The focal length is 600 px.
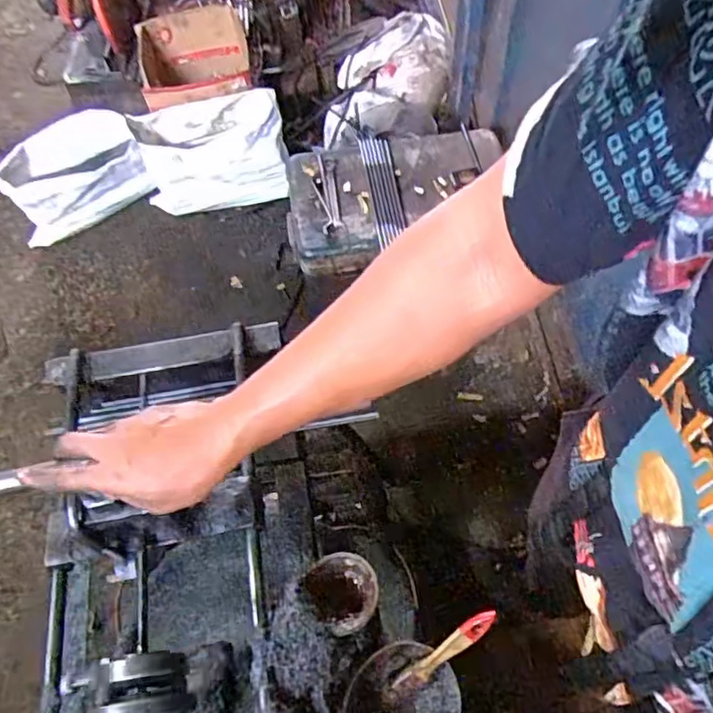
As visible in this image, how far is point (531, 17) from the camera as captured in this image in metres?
1.368

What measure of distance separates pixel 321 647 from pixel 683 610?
373 millimetres

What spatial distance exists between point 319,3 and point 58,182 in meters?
1.259

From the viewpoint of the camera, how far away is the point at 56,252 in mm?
1892

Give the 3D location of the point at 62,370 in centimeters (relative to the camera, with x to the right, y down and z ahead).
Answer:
(-36.8, 1.8, 75.1)

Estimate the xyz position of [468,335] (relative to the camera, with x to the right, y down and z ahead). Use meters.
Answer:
(0.068, -0.013, 0.363)

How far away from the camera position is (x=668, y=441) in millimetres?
321

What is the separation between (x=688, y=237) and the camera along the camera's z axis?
27.6cm

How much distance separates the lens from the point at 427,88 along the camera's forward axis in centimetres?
184.2

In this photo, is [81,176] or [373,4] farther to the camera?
[373,4]

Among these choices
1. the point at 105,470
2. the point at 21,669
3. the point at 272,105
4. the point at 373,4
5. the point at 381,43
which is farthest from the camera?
the point at 373,4

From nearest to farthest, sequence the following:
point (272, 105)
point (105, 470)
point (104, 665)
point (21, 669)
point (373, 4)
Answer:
point (105, 470)
point (104, 665)
point (21, 669)
point (272, 105)
point (373, 4)

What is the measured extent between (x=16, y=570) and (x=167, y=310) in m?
0.767

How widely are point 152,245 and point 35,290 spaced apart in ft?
1.208

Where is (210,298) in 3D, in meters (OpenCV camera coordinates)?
(-0.429, -0.170, 1.771)

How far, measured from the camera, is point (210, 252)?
6.181 ft

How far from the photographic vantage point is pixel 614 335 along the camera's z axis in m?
0.381

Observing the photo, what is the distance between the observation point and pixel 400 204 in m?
1.334

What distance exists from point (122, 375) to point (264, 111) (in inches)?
44.87

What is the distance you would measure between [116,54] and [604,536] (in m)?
2.492

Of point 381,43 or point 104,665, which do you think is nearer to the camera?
point 104,665

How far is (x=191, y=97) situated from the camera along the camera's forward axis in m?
1.638

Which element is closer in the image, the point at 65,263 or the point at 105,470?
the point at 105,470
